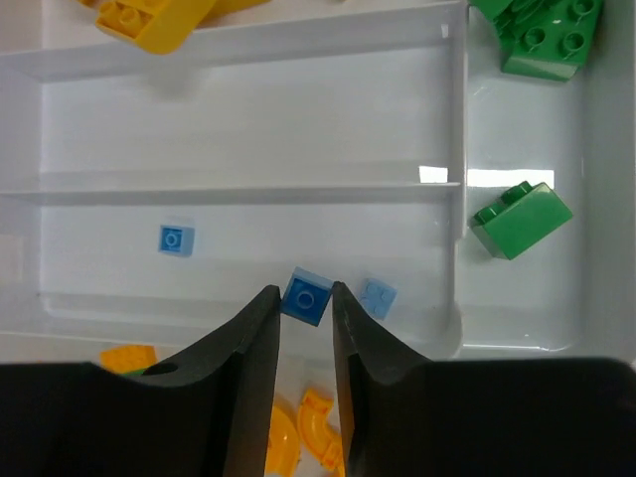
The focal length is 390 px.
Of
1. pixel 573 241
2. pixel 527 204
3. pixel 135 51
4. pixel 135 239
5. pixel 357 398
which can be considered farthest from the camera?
pixel 135 239

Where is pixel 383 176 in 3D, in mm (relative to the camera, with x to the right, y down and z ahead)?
(33, -34, 207)

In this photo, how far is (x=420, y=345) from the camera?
203mm

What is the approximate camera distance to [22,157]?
0.243 metres

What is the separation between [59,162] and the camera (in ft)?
0.827

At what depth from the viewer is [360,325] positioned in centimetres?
10.0

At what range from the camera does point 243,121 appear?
0.224 m

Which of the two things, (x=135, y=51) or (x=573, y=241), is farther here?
(x=135, y=51)

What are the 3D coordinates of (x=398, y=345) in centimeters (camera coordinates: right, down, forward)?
(1.7, 2.3, 8.7)

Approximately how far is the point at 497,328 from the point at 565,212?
68 millimetres

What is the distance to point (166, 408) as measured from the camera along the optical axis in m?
0.046

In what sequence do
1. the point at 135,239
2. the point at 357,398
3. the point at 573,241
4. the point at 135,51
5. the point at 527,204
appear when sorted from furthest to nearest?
the point at 135,239 > the point at 135,51 > the point at 573,241 > the point at 527,204 > the point at 357,398

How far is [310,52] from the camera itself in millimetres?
213

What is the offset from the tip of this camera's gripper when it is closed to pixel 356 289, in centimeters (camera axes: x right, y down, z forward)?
(2.5, 0.7, 6.2)

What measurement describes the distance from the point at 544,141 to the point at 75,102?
0.277 metres

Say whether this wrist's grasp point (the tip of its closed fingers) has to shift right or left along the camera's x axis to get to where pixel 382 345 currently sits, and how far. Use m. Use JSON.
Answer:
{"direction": "right", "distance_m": 0.019}

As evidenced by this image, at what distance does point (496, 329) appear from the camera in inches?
7.79

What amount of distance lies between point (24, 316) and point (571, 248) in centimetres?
31.7

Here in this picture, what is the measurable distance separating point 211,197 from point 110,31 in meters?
0.093

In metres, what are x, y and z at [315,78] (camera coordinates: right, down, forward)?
(-0.002, -0.090, 0.215)

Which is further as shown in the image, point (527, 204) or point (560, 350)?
point (560, 350)

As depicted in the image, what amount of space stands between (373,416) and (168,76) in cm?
24.1

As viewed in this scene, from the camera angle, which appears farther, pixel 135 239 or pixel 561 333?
pixel 135 239

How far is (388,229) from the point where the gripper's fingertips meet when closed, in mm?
75

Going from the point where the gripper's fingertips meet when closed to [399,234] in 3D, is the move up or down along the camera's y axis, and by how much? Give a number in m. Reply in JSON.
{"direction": "up", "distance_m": 0.023}

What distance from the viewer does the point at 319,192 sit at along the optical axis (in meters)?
0.207
